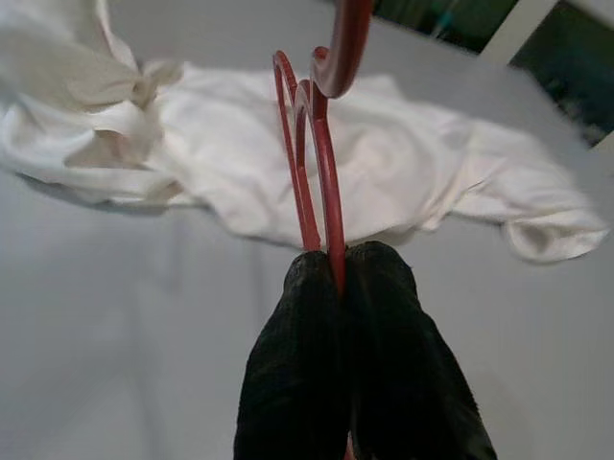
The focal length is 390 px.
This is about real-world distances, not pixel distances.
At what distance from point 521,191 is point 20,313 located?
391 millimetres

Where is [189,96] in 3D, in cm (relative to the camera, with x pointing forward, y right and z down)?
(27.4, -8.1, -9.4)

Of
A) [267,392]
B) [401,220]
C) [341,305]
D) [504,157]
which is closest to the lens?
[267,392]

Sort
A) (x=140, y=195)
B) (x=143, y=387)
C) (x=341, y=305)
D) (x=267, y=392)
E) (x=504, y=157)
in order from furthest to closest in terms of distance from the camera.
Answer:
(x=504, y=157) → (x=140, y=195) → (x=143, y=387) → (x=341, y=305) → (x=267, y=392)

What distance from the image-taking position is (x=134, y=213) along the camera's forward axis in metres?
0.236

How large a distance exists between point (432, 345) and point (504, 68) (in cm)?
86.0

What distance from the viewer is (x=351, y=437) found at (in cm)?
6.8

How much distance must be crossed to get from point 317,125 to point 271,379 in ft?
0.194

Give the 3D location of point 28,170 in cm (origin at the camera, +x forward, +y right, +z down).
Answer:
(21.9, -15.5, -3.3)

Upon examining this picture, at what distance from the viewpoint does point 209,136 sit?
0.268 m

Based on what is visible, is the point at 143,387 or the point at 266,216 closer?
the point at 143,387

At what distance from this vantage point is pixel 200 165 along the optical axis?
0.264m

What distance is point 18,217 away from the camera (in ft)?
0.683

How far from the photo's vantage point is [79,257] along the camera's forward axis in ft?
0.679

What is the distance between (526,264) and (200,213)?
0.287m

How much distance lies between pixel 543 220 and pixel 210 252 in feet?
1.012

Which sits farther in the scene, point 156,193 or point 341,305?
point 156,193

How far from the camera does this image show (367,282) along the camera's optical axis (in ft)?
0.252

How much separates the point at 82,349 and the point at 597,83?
106.6 cm

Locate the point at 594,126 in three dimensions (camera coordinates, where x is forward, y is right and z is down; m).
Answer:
(0.873, 0.662, -0.233)

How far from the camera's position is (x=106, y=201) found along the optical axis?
0.233 meters

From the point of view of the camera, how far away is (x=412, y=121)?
391 mm
